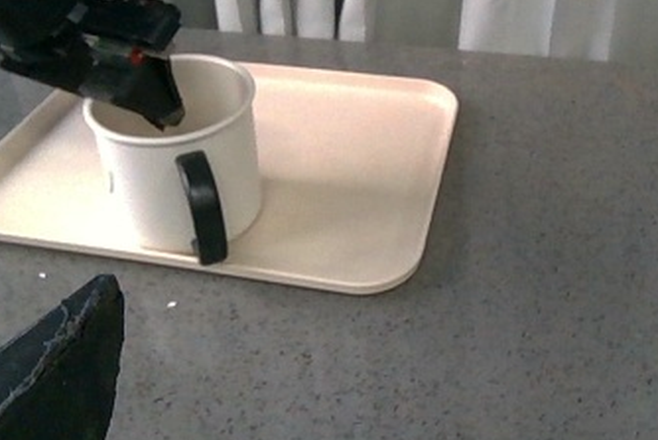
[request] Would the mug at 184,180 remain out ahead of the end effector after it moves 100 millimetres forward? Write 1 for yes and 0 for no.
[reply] 1
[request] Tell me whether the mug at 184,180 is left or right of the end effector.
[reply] Left
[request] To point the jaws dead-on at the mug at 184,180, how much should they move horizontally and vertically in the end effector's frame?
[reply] Left: 113 millimetres; down: 159 millimetres
